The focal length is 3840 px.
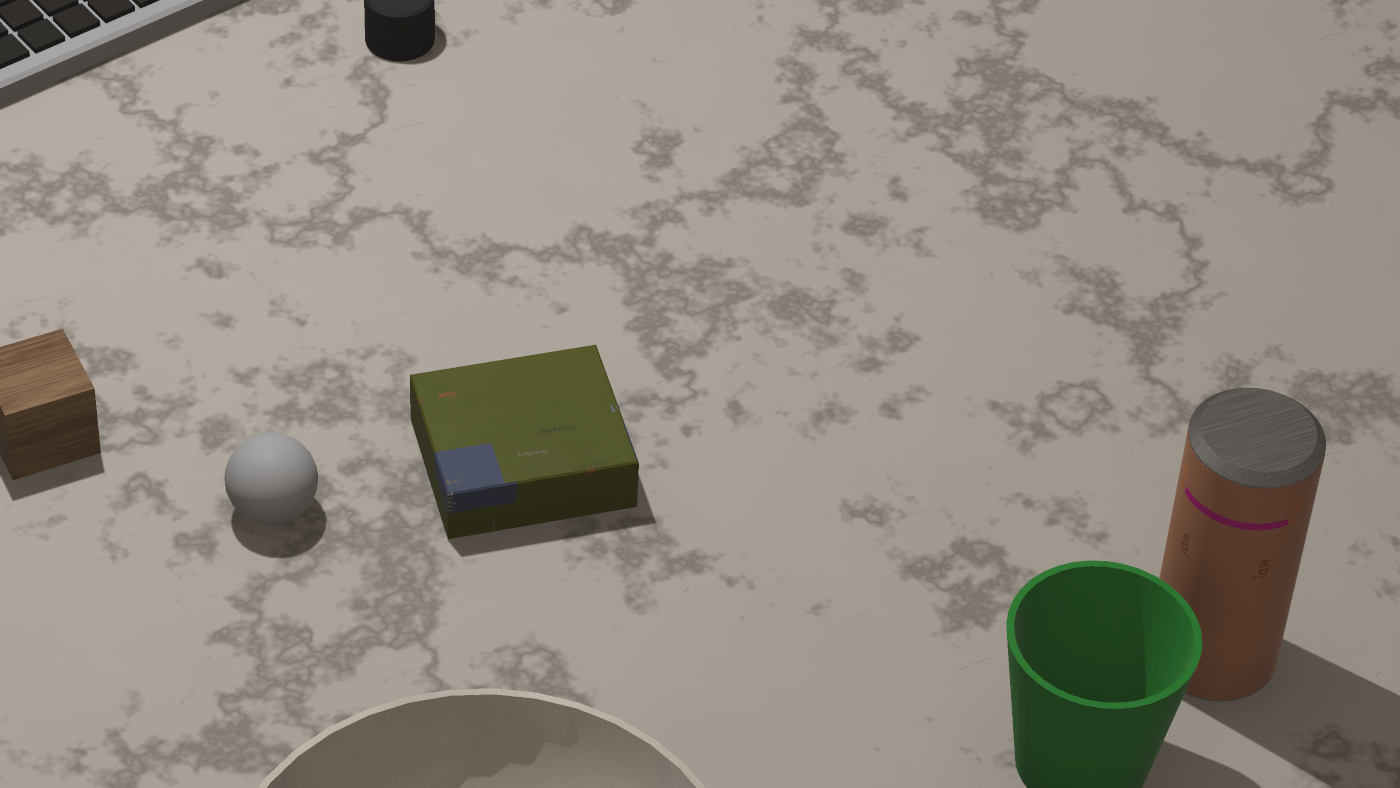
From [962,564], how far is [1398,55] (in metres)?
0.407

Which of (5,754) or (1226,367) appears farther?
(1226,367)

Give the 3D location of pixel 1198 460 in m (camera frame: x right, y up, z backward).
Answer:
(0.190, -0.025, -1.465)

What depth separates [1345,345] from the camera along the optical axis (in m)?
1.698

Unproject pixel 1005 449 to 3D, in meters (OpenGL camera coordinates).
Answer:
(0.131, -0.024, -1.644)

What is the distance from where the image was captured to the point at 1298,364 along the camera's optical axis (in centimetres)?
168.9

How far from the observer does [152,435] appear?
1628 millimetres

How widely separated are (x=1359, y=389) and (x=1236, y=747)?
0.715ft

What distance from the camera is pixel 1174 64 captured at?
1.829m

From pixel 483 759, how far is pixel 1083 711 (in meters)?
0.229

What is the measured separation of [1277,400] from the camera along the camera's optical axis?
4.862ft

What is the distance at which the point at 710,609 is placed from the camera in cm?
157.2

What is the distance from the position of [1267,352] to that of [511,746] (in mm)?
424

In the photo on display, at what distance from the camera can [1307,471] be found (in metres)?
1.460

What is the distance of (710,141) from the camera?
1776 millimetres

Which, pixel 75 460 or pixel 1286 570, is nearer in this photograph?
pixel 1286 570
